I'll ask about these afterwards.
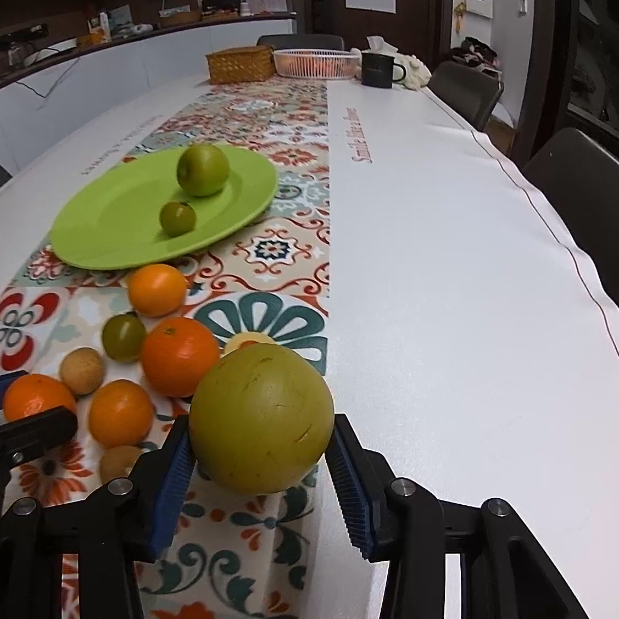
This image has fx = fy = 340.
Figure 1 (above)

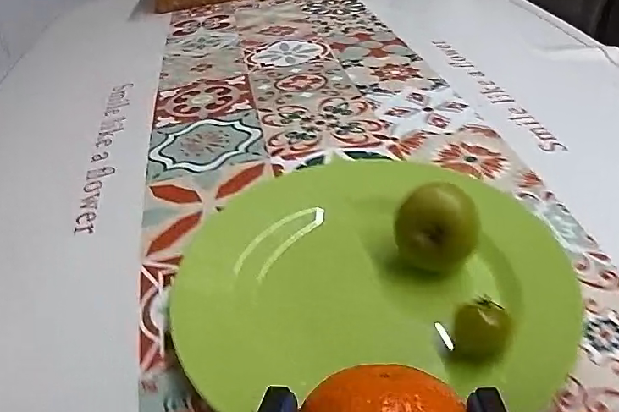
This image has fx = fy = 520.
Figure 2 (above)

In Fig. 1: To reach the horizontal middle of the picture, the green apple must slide right.
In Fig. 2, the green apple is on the right.
